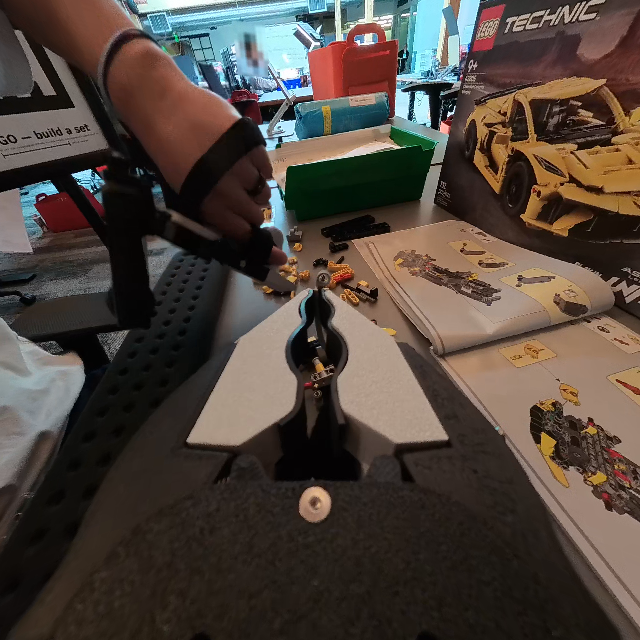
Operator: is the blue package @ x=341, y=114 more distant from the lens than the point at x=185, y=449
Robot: Yes
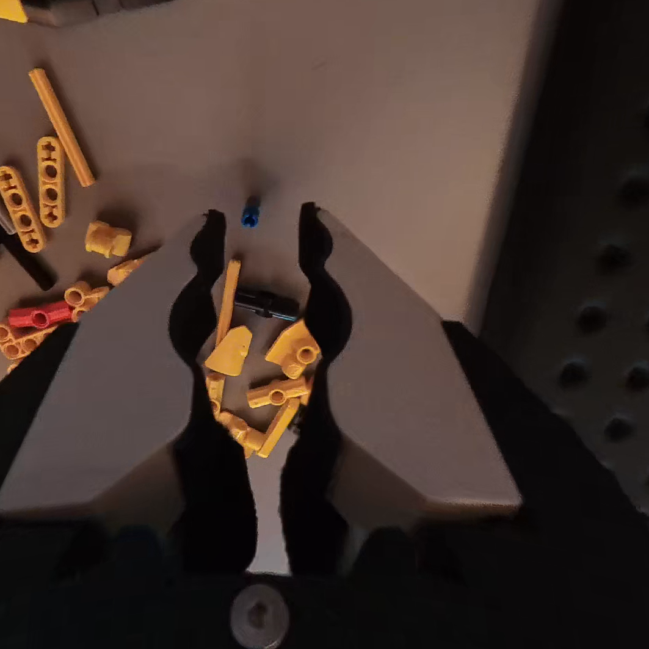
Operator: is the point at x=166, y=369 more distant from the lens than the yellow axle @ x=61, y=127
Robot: No
